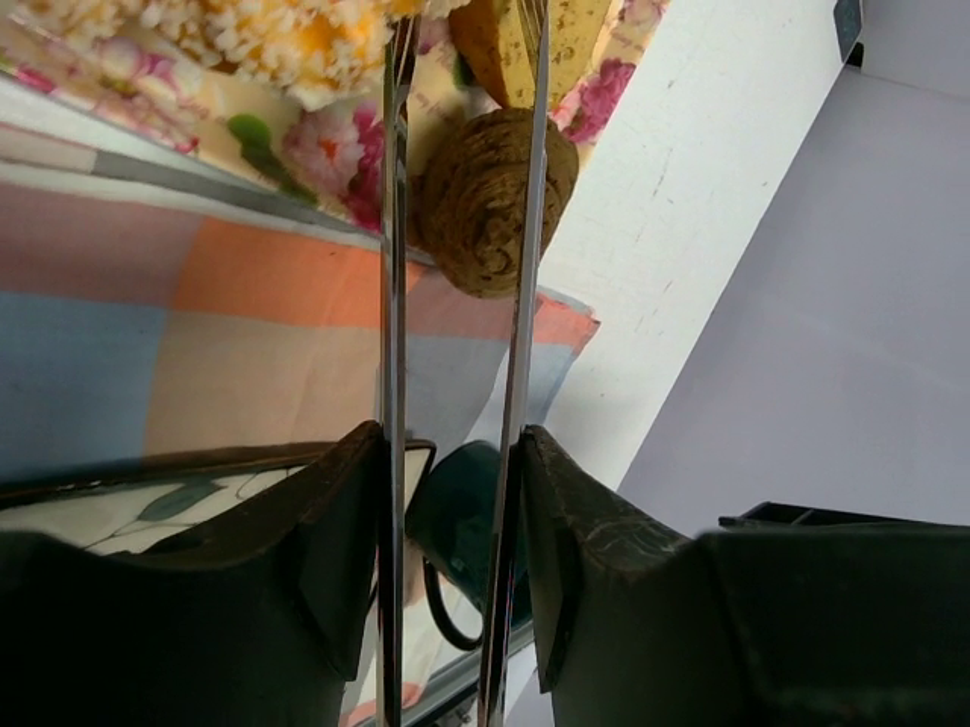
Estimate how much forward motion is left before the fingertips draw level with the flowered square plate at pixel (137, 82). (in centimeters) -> about 7.1 cm
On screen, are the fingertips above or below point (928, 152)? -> below
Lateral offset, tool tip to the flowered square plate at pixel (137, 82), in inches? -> 3.2 in left
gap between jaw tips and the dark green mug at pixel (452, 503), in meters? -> about 0.212 m
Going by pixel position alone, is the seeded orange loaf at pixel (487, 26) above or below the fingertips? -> above
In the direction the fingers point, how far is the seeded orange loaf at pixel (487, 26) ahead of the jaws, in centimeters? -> about 13.3 cm
